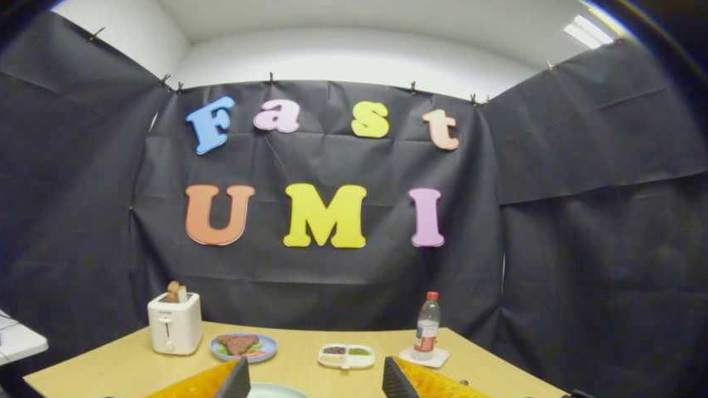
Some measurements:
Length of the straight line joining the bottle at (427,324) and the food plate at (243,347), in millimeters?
528
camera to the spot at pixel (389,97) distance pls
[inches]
53.0
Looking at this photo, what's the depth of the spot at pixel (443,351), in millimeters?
655
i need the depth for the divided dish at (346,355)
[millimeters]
636
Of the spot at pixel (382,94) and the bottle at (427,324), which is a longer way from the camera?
spot at pixel (382,94)
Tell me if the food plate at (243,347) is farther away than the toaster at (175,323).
yep
